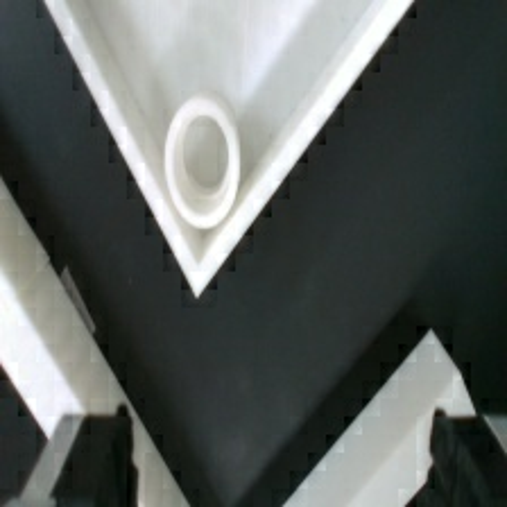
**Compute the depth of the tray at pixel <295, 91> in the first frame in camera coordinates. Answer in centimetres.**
17.7

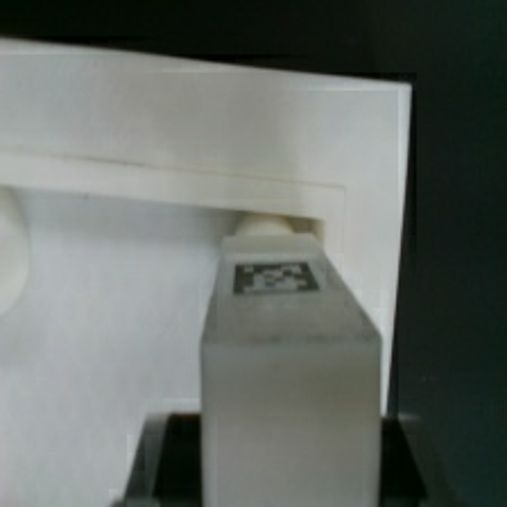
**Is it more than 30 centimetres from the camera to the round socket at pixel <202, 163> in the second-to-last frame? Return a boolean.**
false

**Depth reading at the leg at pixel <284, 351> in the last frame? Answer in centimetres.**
6.1

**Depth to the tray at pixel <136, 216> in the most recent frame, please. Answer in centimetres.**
15.0

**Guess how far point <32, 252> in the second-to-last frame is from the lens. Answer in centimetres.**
17.8

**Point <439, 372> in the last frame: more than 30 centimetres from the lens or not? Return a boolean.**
false

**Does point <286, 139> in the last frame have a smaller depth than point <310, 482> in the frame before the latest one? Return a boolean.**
true

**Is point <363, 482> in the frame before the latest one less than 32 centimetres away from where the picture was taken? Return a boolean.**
true

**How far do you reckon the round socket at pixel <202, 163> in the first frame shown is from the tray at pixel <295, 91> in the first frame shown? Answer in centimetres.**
5.1

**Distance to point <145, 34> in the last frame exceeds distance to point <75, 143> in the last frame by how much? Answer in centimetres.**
2.3

